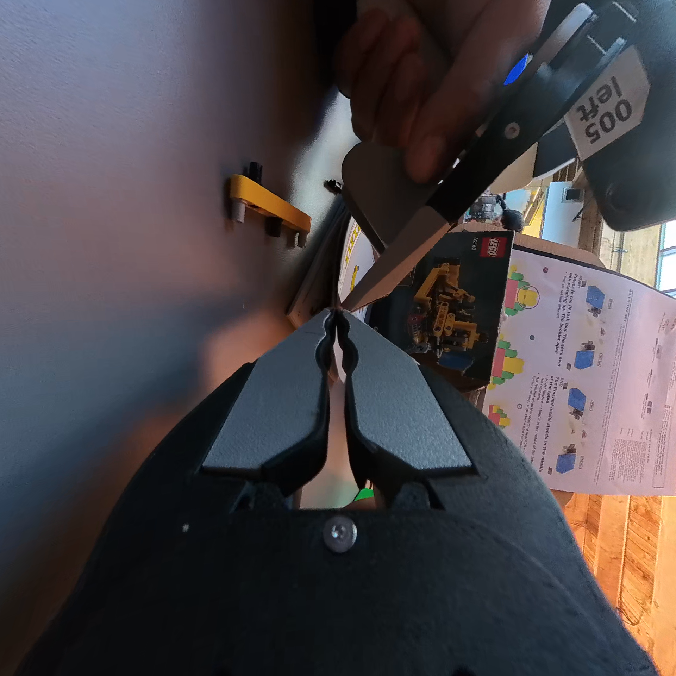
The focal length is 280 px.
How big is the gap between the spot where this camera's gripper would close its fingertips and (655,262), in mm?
6949

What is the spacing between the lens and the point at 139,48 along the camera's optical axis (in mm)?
74

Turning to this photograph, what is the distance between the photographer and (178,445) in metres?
0.07

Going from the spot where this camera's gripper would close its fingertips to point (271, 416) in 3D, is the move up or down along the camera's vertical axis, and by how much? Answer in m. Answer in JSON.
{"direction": "down", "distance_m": 0.035}

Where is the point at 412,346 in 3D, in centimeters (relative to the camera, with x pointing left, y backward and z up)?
(-7.2, -27.1, -0.8)

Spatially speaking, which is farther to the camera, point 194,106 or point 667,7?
point 667,7

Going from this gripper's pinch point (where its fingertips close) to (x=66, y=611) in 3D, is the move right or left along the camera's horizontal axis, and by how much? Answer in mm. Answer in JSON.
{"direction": "left", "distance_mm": 42}

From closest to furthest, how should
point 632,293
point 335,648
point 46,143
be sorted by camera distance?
point 335,648 < point 46,143 < point 632,293

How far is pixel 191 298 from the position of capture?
10.1 cm

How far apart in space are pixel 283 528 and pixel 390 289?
0.12 meters

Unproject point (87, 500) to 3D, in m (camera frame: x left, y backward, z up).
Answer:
(0.071, -0.081, -0.046)

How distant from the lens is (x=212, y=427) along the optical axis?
0.07 metres

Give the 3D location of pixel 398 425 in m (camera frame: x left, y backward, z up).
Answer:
(-0.016, -0.075, -0.023)

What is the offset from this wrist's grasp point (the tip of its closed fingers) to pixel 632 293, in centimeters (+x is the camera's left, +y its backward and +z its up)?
(-38.6, -21.9, 4.5)

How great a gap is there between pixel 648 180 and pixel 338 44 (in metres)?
0.17

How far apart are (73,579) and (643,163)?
271 mm

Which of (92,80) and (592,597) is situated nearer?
(592,597)

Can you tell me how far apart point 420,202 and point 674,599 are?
5.33 meters

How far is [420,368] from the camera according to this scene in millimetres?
95

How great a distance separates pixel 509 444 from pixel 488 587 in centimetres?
3.5

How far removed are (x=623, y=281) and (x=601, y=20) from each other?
38.1cm

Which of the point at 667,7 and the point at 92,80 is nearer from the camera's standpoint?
the point at 92,80

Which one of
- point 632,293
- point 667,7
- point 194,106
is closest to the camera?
point 194,106

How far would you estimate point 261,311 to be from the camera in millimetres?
138

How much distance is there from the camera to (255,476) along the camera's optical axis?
0.206ft

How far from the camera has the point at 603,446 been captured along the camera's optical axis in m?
0.37

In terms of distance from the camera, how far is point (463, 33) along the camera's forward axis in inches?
4.67
